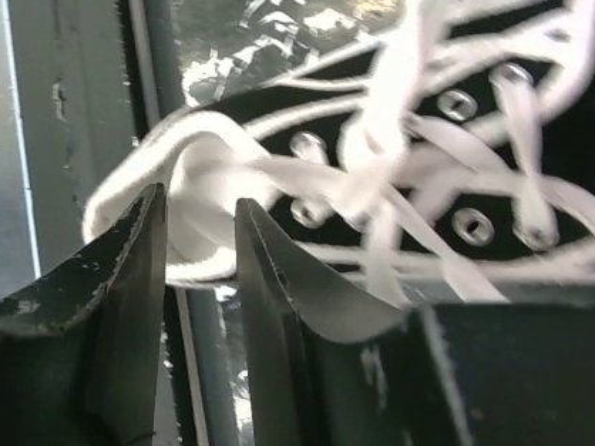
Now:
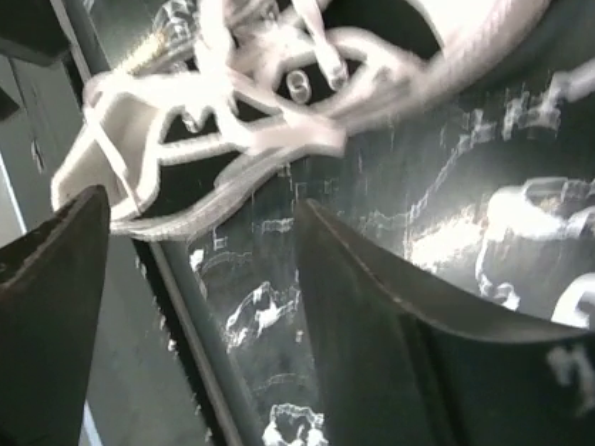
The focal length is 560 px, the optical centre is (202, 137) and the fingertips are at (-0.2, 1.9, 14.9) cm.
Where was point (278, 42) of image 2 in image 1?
[460, 160]
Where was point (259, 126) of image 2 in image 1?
[399, 260]
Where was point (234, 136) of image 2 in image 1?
[362, 256]
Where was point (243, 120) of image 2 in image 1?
[381, 244]
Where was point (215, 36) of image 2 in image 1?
[384, 134]
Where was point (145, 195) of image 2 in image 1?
[218, 270]
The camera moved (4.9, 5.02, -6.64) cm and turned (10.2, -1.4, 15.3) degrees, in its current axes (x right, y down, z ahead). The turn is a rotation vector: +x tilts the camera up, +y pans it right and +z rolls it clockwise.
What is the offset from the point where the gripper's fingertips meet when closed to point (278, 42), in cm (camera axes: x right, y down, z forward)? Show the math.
Match in image 1: (460, 160)
Lens distortion: small
Without the rotation = (460, 160) rotated by (-10.2, 1.4, -15.3) degrees = (490, 188)
Disparity in x = 490 - 278 = 212 px
Pixels from centre = 490 - 202 = 288 px
Depth = (focal length × move right - pixels from centre × move ahead) / disparity = (560 × 4.9 - 288 × (-6.64)) / 212 = (2744 - (-1912.32)) / 212 = 4656.32 / 212 = 22.0 cm
Right of the camera = (x - centre x) × depth / focal length = (278 - 202) × 22.0 / 560 = 3.0 cm
Down from the camera = (y - centre y) × depth / focal length = (42 - 137) × 22.0 / 560 = -3.7 cm
From the fingertips = (right, down, depth) - fingertips = (3.0, -3.7, 22.0) - (-0.2, 1.9, 14.9) = (3.2, -5.6, 7.1) cm
Is that point where the fingertips would close? no
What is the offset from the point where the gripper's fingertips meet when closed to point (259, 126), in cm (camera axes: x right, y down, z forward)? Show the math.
Match in image 1: (399, 260)
Lens distortion: small
Without the rotation = (399, 260) rotated by (-10.2, 1.4, -15.3) degrees = (465, 307)
Disparity in x = 465 - 259 = 206 px
Pixels from centre = 465 - 202 = 263 px
Depth = (focal length × move right - pixels from centre × move ahead) / disparity = (560 × 4.9 - 263 × (-6.64)) / 206 = (2744 - (-1746.32)) / 206 = 4490.32 / 206 = 21.8 cm
Right of the camera = (x - centre x) × depth / focal length = (259 - 202) × 21.8 / 560 = 2.2 cm
Down from the camera = (y - centre y) × depth / focal length = (126 - 137) × 21.8 / 560 = -0.4 cm
From the fingertips = (right, down, depth) - fingertips = (2.2, -0.4, 21.8) - (-0.2, 1.9, 14.9) = (2.4, -2.3, 6.9) cm
Is that point where the fingertips would close? no
